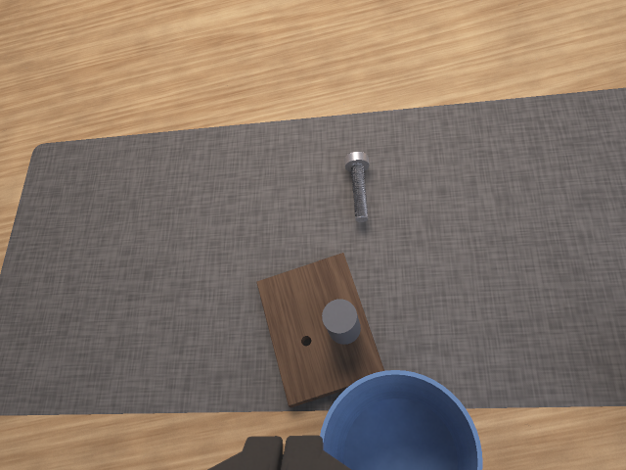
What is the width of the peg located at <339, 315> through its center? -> 27 millimeters
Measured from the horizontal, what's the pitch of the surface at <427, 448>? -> 0°
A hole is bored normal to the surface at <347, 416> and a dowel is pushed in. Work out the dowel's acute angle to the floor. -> 8°
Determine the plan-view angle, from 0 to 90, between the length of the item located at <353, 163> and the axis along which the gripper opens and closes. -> 89°
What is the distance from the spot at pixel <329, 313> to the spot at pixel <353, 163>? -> 156 millimeters
